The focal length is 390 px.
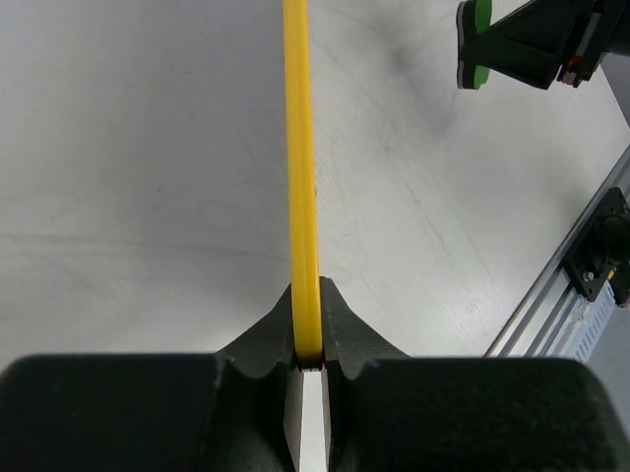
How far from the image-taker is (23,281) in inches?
8.61

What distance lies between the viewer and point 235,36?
0.988ft

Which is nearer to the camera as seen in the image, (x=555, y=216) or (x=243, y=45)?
(x=243, y=45)

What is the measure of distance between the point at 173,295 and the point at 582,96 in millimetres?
641

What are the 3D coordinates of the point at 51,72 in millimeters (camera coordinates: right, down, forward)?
(-166, -106, 239)

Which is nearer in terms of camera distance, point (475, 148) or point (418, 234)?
point (418, 234)

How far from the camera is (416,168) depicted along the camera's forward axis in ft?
1.225

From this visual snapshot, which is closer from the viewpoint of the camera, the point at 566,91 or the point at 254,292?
the point at 254,292

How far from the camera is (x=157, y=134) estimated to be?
26.4 cm

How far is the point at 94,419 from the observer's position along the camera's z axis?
3.0 cm

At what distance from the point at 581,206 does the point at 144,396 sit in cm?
63.2

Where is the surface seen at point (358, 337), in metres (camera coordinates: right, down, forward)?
(0.010, 0.022, 0.089)

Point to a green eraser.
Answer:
(481,16)

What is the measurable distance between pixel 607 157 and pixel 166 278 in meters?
0.666

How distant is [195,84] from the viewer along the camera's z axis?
0.923ft

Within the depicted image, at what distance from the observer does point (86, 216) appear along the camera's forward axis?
0.238 m

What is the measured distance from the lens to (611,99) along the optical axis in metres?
0.630

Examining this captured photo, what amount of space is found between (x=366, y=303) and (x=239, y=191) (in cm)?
13.9
